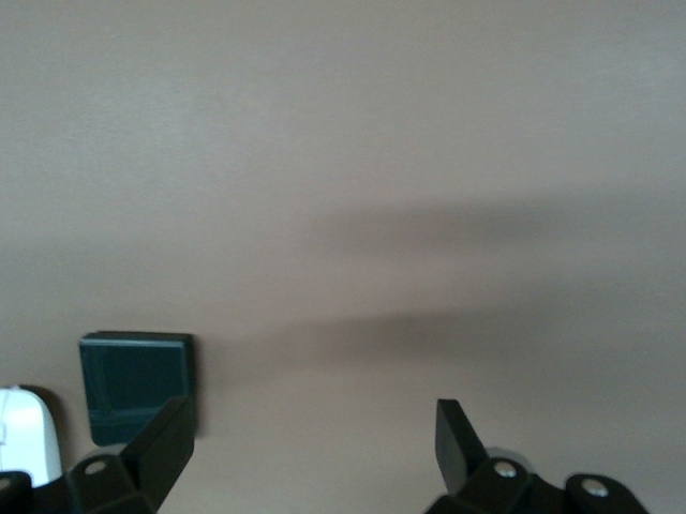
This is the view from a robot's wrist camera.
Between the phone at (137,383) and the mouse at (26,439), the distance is 9.1 centimeters.
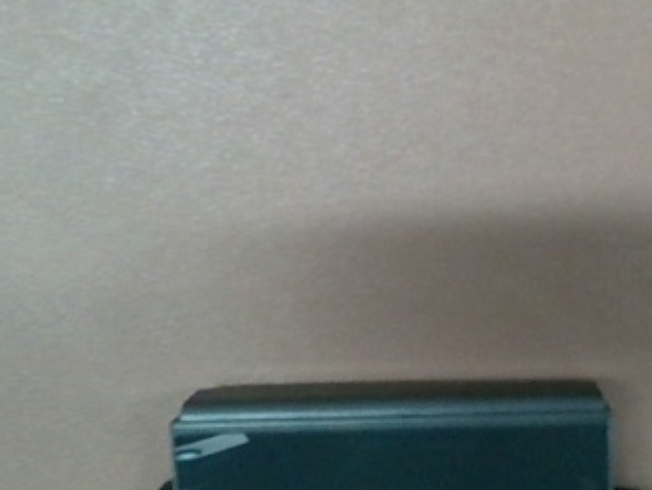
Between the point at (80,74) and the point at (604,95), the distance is 9.3 centimeters.
